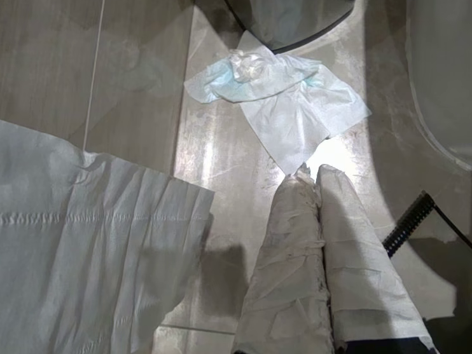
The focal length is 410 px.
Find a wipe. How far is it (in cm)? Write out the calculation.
Position in the image: (300, 105)
Edge pixels: (253, 128), (309, 59)
Apparent size = √((309 − 253)² + (128 − 59)²) = 89 px
Real size ≈ 13.5 cm
Distance from the camera = focal length × real size ÷ apparent size = 410 × 13.5 ÷ 89 = 62.2 cm
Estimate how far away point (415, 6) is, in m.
0.616
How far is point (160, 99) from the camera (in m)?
0.542
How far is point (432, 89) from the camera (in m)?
0.588
